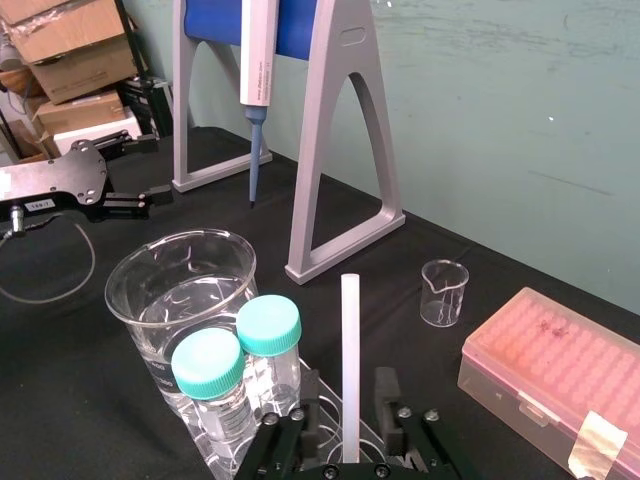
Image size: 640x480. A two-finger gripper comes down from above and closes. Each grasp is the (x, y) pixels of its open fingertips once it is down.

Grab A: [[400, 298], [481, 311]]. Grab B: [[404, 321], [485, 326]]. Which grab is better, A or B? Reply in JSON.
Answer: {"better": "A", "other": "slips"}

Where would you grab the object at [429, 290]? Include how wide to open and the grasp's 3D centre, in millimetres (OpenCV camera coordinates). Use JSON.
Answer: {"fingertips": [[407, 292], [475, 305]], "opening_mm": 60, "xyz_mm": [105, 48, 354]}

